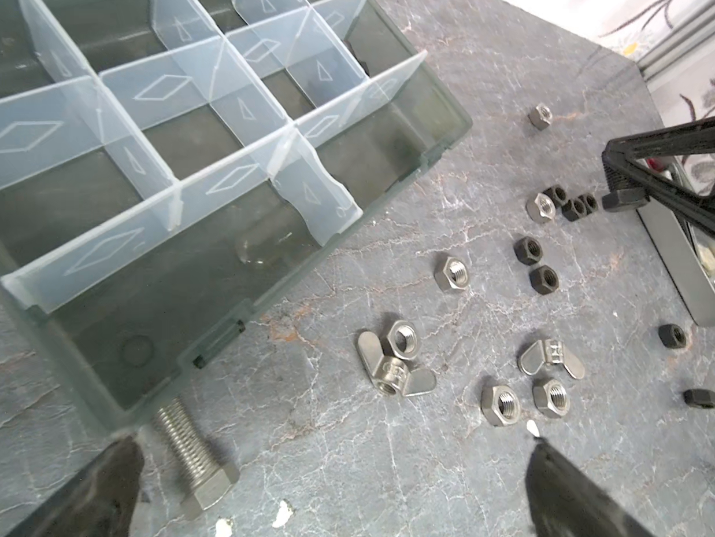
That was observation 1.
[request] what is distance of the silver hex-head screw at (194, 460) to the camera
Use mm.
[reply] 179
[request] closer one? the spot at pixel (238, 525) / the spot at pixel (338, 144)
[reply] spot at pixel (238, 525)
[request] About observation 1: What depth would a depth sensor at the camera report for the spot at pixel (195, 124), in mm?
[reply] 244
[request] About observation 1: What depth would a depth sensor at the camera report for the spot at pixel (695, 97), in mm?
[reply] 649
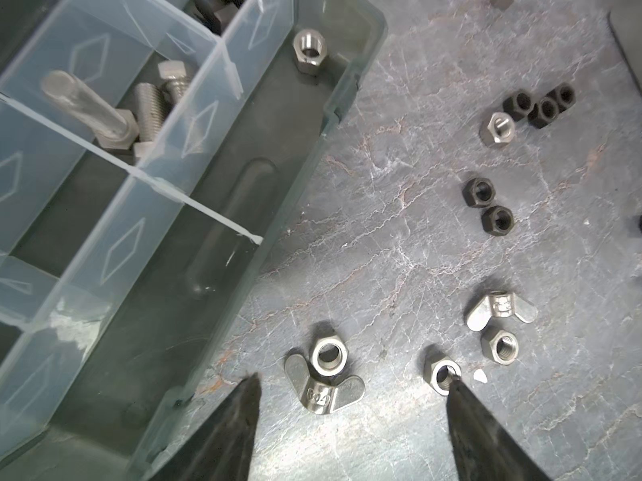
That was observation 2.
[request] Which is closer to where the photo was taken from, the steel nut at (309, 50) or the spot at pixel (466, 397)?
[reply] spot at pixel (466, 397)
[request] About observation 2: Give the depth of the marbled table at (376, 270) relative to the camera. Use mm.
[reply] 198
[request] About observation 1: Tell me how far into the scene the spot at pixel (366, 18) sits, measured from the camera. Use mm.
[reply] 306
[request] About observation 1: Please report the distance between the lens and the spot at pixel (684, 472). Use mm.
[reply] 362
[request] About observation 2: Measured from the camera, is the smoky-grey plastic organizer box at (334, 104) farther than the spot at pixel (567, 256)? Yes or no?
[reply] No.
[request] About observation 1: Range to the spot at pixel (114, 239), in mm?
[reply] 163
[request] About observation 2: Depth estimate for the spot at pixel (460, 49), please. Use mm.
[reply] 216
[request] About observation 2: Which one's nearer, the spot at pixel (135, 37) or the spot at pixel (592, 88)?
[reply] spot at pixel (135, 37)
